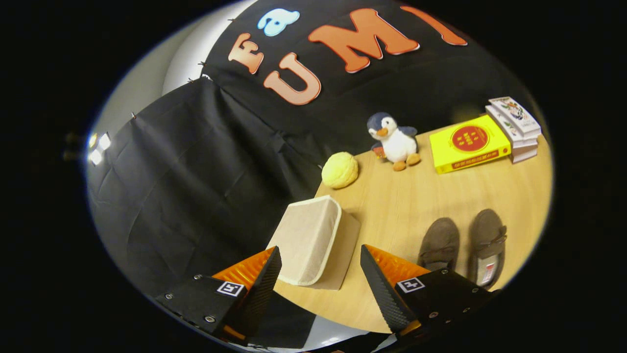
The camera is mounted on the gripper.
distance from camera to point (358,286)? Point (358,286) sits about 32.1 centimetres away.
Point (357,290) to point (342,98), how far? That's roughly 84.3 centimetres.
I'd like the distance from the camera to point (357,290). 31.4 centimetres.
Estimate the true distance between point (225,111) and point (451,150). Close to 128.8 centimetres.
From where this photo was taken, how far away is point (451,150)? I'd say 32.6 centimetres.
From the camera, how far is point (225,111)? I'd say 90.6 centimetres.
how far apart point (408,105) and point (322,294) About 85.9 centimetres.
Estimate depth: point (408,105). Roughly 51.9 centimetres.
